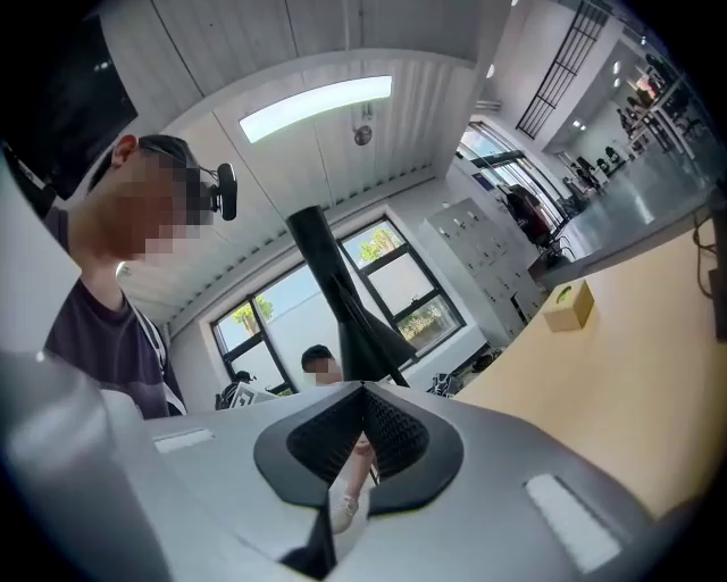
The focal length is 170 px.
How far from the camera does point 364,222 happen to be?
2582 millimetres

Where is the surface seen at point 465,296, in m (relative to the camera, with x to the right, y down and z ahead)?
(1.283, 0.020, 1.982)

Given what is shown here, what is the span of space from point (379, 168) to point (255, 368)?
11.326 ft

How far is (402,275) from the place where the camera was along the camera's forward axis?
8.268 feet

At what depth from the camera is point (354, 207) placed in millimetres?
2312

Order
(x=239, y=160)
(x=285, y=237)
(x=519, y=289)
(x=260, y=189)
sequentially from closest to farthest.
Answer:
(x=239, y=160) → (x=260, y=189) → (x=519, y=289) → (x=285, y=237)

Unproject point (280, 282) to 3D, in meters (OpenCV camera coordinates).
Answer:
(-1.311, -0.189, 2.547)

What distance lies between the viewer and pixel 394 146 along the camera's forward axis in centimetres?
182.5

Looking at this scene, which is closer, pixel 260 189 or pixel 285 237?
pixel 260 189

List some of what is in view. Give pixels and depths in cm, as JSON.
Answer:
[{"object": "lamp", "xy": [342, 307], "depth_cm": 21.4}]

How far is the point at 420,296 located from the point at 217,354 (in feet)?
10.700

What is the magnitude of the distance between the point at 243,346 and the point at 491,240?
3.804 metres

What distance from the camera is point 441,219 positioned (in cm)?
188.2

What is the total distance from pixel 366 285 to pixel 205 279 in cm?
233.7

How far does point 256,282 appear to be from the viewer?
230.1cm

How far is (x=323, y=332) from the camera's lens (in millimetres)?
2369

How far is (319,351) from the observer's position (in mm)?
1013

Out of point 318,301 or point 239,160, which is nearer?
point 239,160
